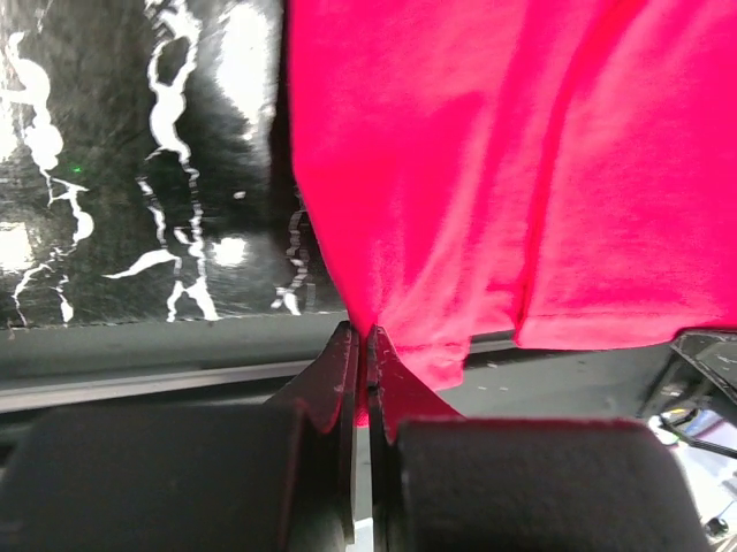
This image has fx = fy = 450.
The distance between the lens and the surface at x=128, y=367 is seventeen centimetres.
Taking depth into account, the surface at x=545, y=59 and the surface at x=153, y=399 are twenty-one centimetres apart.
Between the surface at x=532, y=205 and the surface at x=689, y=337, the distance is eleven centimetres.
Depth-wise, of the surface at x=153, y=399 and the surface at x=689, y=337, the nearer is the surface at x=153, y=399.
Measured from the camera, the surface at x=709, y=407 is forty-two centimetres away.
The distance between the lens and the surface at x=402, y=245 is seventeen centimetres.
The camera sees the surface at x=532, y=205 at a depth of twenty centimetres.
The distance from the camera to the surface at x=545, y=59 is seventeen centimetres.
